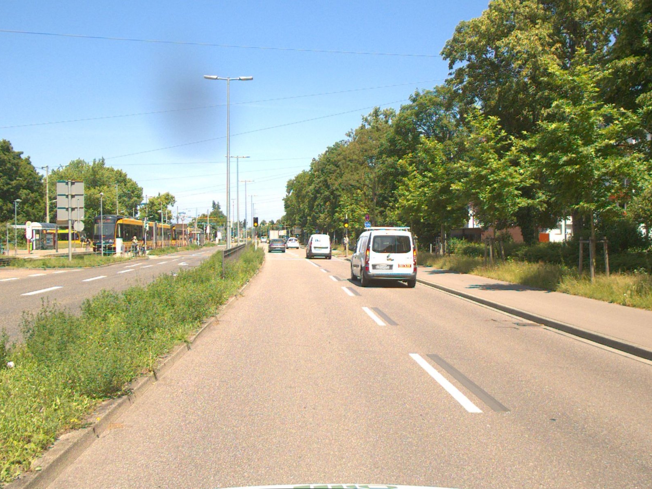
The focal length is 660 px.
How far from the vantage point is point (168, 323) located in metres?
9.59

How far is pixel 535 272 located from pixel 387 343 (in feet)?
38.9

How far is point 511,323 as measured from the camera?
12.6 metres

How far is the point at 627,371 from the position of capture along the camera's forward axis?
26.3 ft

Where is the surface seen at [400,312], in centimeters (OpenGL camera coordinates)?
(158, -138, -1399)

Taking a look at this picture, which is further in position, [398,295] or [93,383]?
[398,295]

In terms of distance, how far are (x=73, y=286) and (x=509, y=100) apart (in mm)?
20183

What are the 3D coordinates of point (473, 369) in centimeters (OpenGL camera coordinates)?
(176, -142, -791)

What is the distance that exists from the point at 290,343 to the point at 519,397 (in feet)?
12.8

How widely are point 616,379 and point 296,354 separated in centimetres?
389

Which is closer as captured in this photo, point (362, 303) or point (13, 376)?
point (13, 376)

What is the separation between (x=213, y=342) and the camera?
963 cm

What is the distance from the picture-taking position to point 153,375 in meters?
6.71

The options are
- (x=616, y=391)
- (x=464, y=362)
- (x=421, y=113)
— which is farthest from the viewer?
(x=421, y=113)

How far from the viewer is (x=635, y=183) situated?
17268 mm

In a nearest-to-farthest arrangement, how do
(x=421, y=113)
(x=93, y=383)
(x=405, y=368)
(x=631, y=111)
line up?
1. (x=93, y=383)
2. (x=405, y=368)
3. (x=631, y=111)
4. (x=421, y=113)

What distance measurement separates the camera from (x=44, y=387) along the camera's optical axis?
5.55 m

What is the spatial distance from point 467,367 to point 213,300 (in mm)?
6499

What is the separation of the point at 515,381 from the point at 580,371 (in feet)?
3.73

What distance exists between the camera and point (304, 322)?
12055mm

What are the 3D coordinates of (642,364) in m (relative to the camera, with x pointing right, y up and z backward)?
(4.05, -1.46, -8.53)

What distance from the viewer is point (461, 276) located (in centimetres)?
2438

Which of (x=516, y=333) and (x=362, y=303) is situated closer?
(x=516, y=333)
